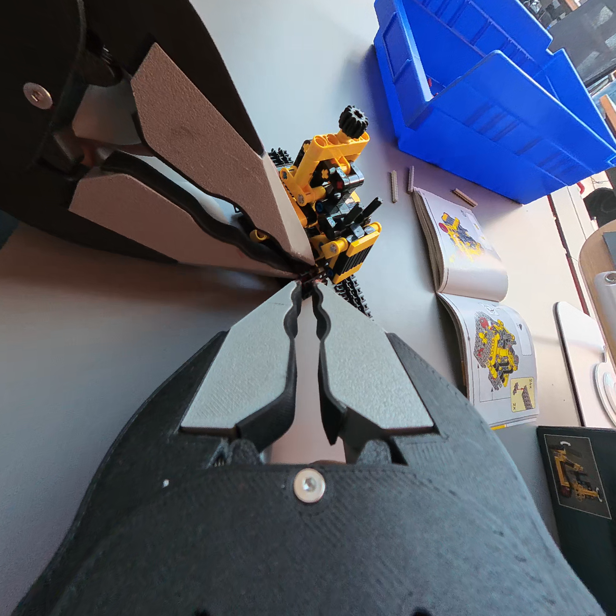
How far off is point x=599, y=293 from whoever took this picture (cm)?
roughly 25.5 cm
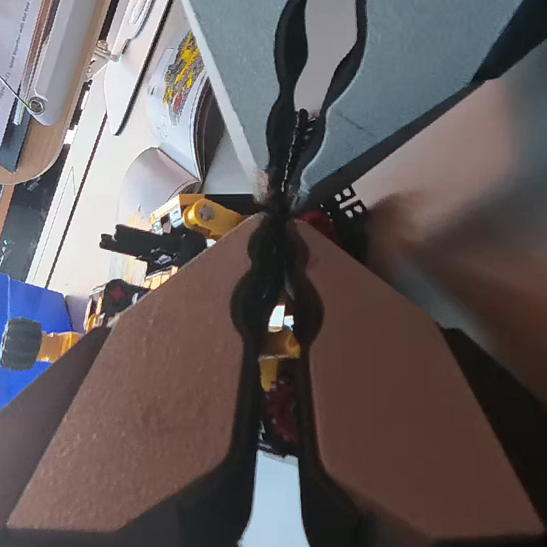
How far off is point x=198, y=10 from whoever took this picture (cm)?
roughly 10.6 cm
